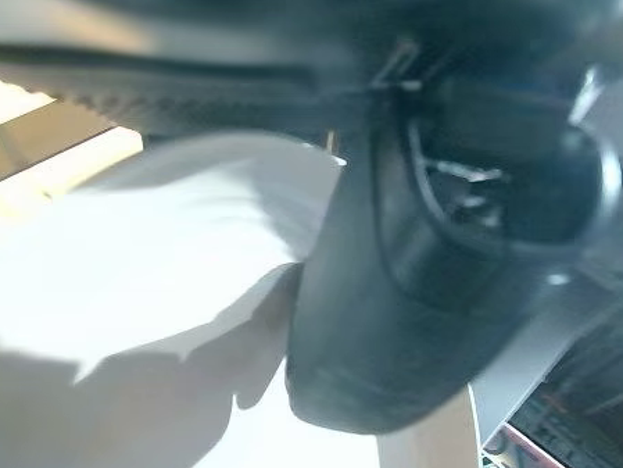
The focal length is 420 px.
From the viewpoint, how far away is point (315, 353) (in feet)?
0.255

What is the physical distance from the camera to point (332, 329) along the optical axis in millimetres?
72

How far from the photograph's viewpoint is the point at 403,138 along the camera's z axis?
54 mm

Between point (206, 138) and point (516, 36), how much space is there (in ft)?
0.168

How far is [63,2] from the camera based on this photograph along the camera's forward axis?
4.9cm

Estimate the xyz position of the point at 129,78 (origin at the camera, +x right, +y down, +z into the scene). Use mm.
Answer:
(-26, -22, 60)

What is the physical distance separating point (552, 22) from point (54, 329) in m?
0.098

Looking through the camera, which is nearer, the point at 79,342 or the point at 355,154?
the point at 355,154

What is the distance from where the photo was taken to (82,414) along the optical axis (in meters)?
0.094

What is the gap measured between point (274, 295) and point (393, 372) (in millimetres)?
43

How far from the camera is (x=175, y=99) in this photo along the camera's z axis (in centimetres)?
6.4

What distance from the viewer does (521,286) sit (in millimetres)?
56

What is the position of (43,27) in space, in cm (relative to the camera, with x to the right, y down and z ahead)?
(-3.4, -2.6, 5.3)

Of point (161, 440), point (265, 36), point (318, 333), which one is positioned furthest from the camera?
point (161, 440)

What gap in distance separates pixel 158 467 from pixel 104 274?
0.174 feet

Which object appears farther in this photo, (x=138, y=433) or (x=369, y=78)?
(x=138, y=433)

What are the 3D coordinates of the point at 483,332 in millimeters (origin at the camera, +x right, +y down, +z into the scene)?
(24, 14, 61)

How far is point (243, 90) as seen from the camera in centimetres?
6.1

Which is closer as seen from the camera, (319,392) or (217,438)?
(319,392)

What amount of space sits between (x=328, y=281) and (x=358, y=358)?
0.014m

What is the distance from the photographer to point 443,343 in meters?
0.063

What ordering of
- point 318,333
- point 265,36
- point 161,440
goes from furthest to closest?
point 161,440, point 318,333, point 265,36
